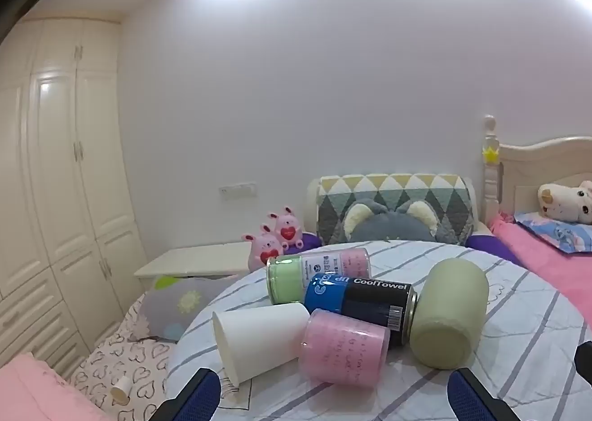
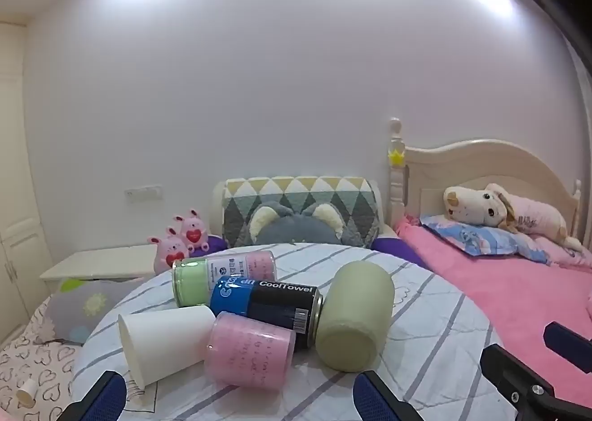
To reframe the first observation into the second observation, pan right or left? right
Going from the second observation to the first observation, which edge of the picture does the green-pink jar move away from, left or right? left
